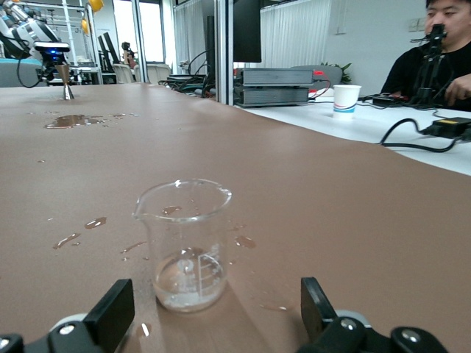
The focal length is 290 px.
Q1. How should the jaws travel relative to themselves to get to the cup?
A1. 18 millimeters left, 25 millimeters up and 8 millimeters back.

